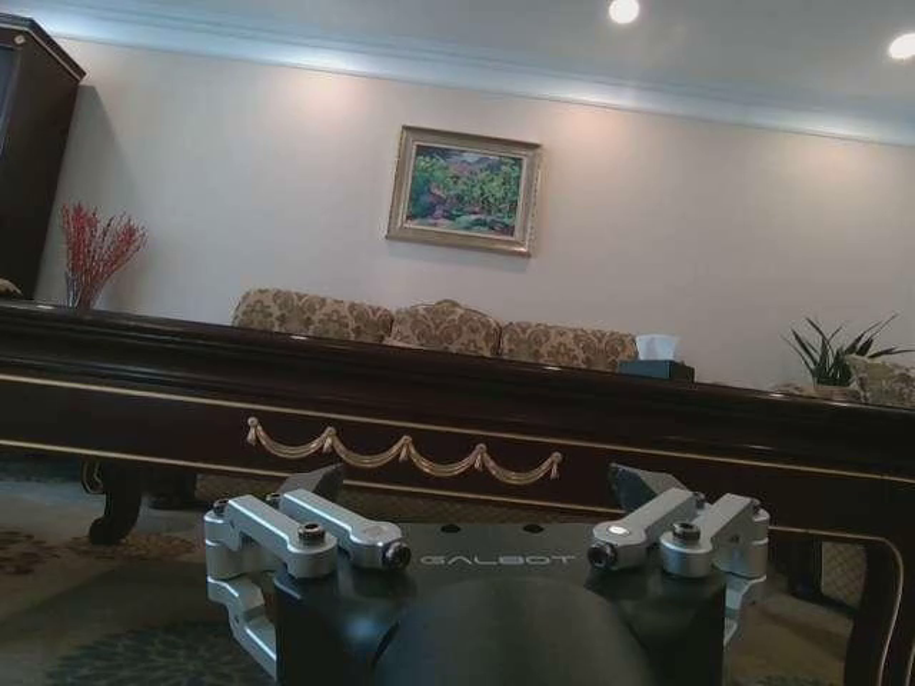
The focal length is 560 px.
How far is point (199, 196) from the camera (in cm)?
304.4
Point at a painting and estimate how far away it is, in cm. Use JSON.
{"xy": [465, 190], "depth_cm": 309.9}
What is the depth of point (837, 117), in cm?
324.7
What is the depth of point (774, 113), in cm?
324.1
